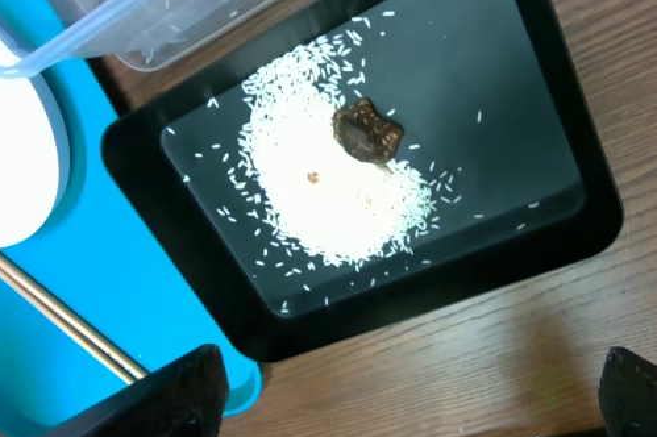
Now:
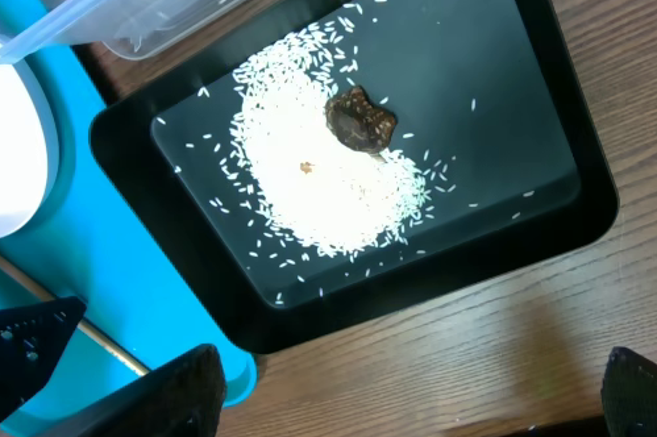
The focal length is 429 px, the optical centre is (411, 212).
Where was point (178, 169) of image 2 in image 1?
[186, 178]
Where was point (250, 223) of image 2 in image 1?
[257, 232]
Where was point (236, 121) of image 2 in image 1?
[244, 132]
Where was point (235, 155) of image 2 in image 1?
[243, 165]
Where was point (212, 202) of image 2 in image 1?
[220, 210]
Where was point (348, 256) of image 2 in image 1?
[353, 265]
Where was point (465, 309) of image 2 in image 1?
[469, 320]
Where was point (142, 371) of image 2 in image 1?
[145, 374]
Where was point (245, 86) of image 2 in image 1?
[254, 97]
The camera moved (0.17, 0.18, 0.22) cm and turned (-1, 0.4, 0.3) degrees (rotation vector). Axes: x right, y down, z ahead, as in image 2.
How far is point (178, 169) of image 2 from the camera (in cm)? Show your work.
In image 1: (186, 178)
Lens distortion: small
Corrected for the turn = (186, 178) rotated by (1, -0.4, -0.3) degrees = (182, 172)
Shift in x = 182 - 178 = 4 px, too small to triangulate
Depth by eye ≈ 29.7 cm
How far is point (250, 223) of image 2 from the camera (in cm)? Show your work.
In image 1: (257, 232)
Lens distortion: small
Corrected for the turn = (257, 232) rotated by (1, -0.4, -0.3) degrees = (254, 225)
Shift in x = 254 - 250 = 4 px, too small to triangulate
Depth by eye ≈ 30.6 cm
